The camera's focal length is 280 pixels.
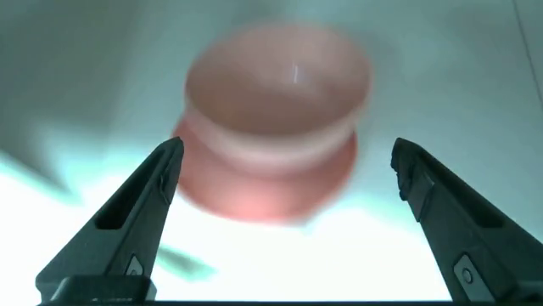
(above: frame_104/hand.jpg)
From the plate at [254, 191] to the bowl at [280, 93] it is 3.8 inches.
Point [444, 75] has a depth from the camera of 10.1 inches.
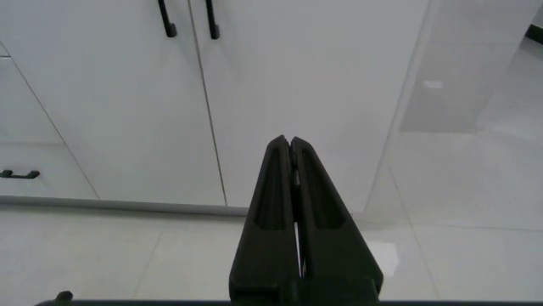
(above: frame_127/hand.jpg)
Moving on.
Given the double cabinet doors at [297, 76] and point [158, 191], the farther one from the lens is point [158, 191].
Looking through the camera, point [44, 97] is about 23.6 inches away.
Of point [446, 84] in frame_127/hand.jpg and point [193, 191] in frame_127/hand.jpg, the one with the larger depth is point [446, 84] in frame_127/hand.jpg.
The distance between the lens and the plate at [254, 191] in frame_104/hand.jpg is 8.3 inches.
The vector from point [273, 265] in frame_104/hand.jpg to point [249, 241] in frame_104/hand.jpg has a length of 0.9 inches.
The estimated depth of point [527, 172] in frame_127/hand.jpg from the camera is 39.1 inches.
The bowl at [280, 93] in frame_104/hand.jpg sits 10.0 inches from the camera.
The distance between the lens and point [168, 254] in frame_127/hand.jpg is 30.9 inches.
